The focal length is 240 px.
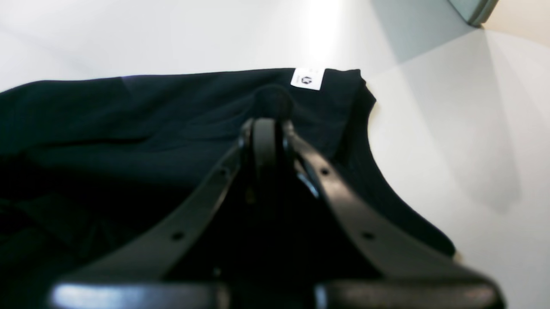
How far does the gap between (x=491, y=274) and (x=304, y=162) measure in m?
0.195

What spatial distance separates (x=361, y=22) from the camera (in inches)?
13.33

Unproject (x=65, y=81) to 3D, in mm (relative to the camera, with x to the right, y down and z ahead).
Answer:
(-215, -75, 238)

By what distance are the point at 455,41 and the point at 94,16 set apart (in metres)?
0.520

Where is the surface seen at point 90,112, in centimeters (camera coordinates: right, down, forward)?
(-17.6, -4.1, 22.2)

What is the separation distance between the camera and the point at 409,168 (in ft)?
0.721

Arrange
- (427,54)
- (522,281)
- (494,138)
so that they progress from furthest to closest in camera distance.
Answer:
(427,54)
(494,138)
(522,281)

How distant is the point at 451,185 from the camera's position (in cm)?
21.1

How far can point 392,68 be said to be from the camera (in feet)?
0.947

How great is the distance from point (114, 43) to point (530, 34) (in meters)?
0.582

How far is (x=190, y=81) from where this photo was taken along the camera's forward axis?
262 millimetres

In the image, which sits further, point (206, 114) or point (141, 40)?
point (141, 40)

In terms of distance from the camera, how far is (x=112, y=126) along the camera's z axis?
8.41 inches

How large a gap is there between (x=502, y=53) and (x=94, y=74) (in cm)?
52.3

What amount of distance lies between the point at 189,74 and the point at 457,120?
0.297 metres

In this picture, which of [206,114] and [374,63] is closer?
[206,114]

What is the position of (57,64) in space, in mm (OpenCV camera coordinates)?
(-277, -115, 295)

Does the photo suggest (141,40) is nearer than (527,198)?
No

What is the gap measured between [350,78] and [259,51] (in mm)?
125

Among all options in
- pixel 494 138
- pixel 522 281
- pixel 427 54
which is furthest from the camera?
pixel 427 54

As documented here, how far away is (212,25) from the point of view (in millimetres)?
336

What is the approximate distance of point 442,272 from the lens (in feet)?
0.151

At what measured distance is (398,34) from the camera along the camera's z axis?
32.5cm
